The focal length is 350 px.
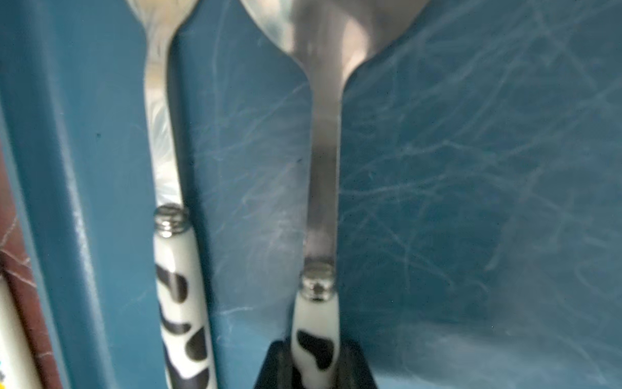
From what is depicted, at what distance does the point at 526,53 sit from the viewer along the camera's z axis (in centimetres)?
6.2

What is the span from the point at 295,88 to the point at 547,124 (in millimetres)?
51

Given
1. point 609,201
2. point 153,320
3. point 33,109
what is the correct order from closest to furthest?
point 609,201
point 33,109
point 153,320

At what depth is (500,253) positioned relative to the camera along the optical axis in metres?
0.078

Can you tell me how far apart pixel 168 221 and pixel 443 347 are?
0.251 ft

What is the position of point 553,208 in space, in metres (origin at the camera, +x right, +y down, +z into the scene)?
(0.051, 0.003, 0.071)

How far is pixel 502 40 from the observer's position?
62 mm

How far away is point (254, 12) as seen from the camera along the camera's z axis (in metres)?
0.068

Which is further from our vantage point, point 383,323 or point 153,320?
point 153,320

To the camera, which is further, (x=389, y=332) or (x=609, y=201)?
(x=389, y=332)

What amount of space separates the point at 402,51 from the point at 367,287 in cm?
5.4

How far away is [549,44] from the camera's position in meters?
0.060

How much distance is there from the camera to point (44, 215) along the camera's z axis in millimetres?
103

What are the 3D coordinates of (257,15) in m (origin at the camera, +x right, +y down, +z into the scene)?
(-0.011, -0.035, 0.069)

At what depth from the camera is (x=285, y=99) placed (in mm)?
76

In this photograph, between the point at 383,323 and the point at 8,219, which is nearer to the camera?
the point at 383,323

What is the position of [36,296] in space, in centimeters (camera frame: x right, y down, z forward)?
(-10.4, 3.5, 13.7)

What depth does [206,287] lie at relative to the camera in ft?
0.342

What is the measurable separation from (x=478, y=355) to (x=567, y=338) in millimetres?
20

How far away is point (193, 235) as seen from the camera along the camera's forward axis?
93mm

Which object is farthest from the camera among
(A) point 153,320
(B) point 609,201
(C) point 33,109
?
(A) point 153,320
